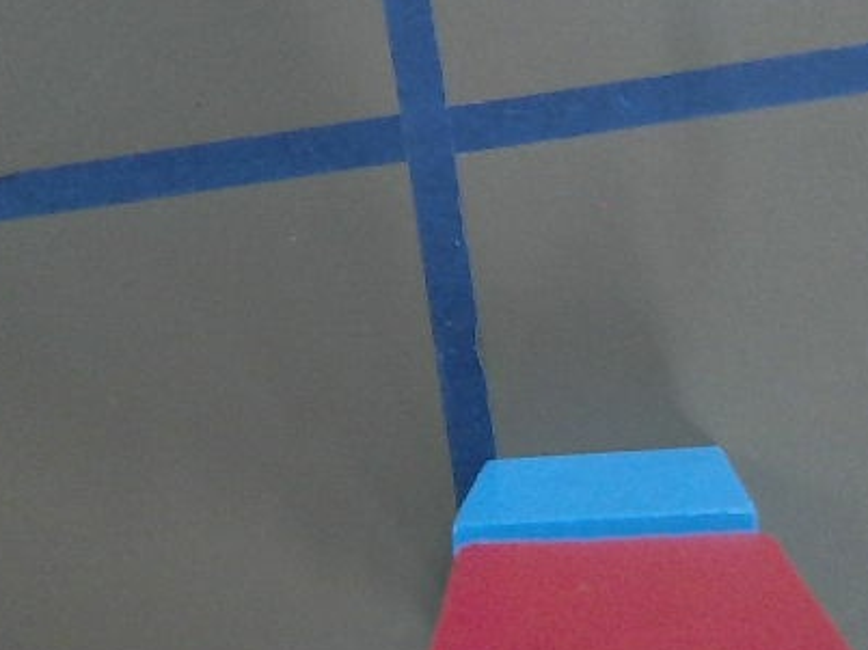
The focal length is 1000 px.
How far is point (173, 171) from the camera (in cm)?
21.6
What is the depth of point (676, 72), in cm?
21.0
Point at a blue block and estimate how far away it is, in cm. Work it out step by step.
Position in the image: (657, 491)
Edges: (462, 506), (744, 486)
Apparent size = √((744 − 462)² + (506 − 486)²) = 283 px
True size ≈ 5.1 cm
Depth = focal length × true size / apparent size = 1000 × 5.1 / 283 = 18.0 cm
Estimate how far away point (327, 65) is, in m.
0.214
